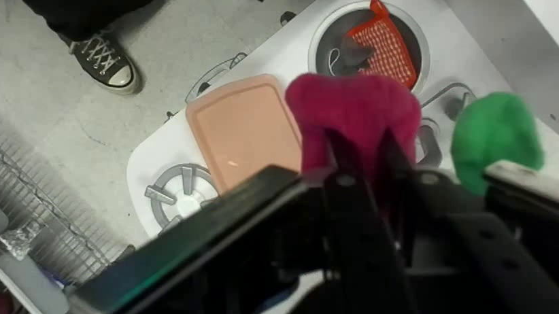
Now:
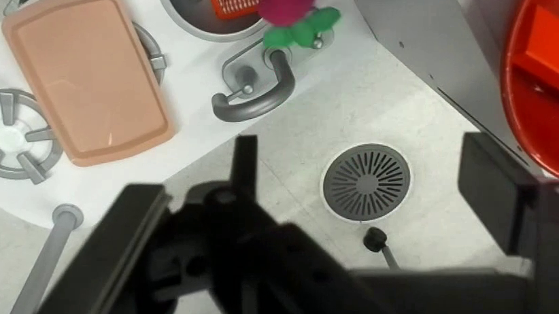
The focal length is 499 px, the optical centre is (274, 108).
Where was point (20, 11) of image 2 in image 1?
[199, 98]
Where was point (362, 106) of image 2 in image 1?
hidden
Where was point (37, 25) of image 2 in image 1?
[212, 110]
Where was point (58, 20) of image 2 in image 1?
[229, 105]
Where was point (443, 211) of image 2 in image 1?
out of view
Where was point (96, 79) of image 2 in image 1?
[258, 155]
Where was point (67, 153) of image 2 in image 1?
hidden
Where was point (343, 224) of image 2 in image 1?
hidden
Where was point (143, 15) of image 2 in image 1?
hidden
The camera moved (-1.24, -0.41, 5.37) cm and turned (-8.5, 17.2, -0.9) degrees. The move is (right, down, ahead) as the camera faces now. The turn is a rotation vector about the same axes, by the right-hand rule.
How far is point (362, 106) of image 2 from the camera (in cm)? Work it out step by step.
Match in image 1: hidden, so can't triangulate
Estimated depth ≈ 117.4 cm
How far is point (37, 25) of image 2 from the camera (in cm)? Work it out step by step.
Match in image 1: (212, 110)
Lens distortion: small
Corrected for the turn = (212, 110) rotated by (8.5, -17.2, 0.9) degrees = (47, 29)
Shift in x = 47 - 37 = 10 px
Pixels from centre = 47 - 274 = -227 px
Depth = (focal length · move right - pixels from centre · move ahead) / shift = (499 · (-1.24) - (-227) · 5.37) / 10 = (-618.76 - (-1218.99)) / 10 = 600.23 / 10 = 60.0 cm
